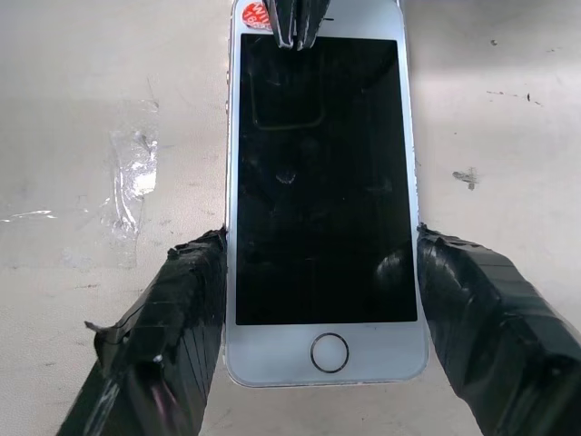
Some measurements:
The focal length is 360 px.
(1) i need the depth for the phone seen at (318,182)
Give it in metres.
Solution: 0.102 metres.
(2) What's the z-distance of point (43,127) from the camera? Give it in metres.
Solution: 0.117 metres.
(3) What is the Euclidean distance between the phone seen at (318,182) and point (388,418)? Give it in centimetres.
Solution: 7.1 centimetres.
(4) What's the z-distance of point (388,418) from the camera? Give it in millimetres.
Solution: 103 millimetres.
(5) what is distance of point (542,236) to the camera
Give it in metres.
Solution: 0.119 metres.
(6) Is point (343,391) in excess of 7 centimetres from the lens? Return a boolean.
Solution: True
